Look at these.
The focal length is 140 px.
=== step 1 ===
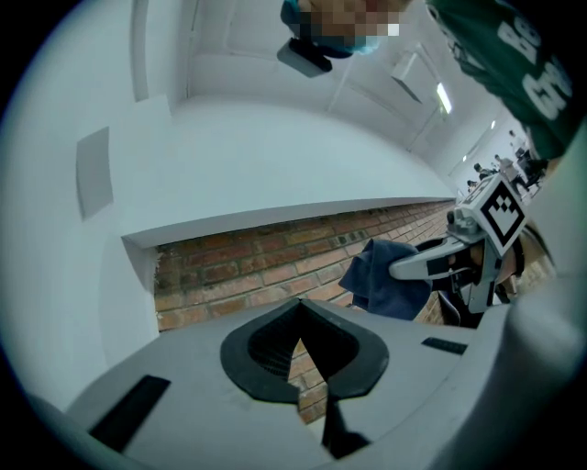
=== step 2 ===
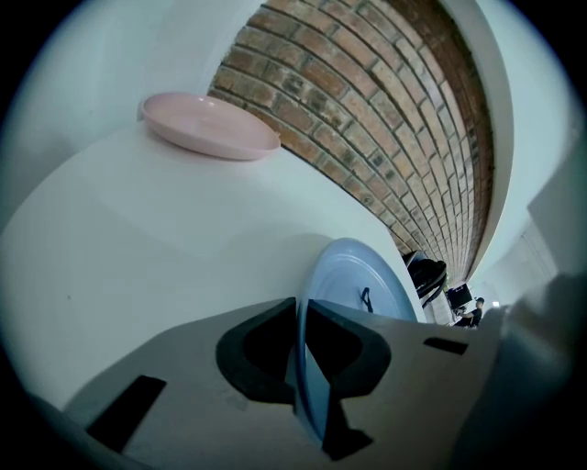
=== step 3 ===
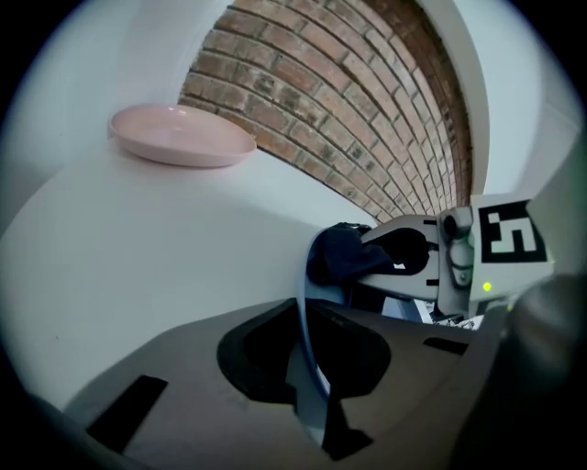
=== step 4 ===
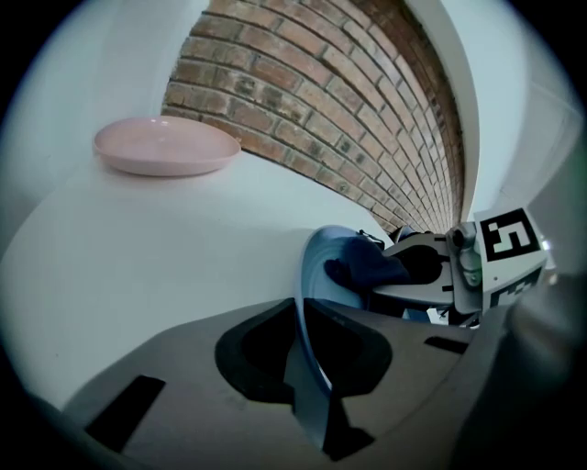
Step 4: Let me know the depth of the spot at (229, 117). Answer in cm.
25.6 cm.

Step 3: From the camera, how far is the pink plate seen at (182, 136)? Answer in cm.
17.1 cm.

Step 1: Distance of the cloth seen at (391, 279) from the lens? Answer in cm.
16.4 cm.

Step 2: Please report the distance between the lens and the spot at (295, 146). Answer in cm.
35.0 cm.

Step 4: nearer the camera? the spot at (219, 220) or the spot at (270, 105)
The spot at (219, 220).

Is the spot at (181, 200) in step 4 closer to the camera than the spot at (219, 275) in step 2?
No.

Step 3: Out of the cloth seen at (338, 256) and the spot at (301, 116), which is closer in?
The cloth seen at (338, 256).

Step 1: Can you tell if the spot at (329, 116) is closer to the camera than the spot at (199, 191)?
No.

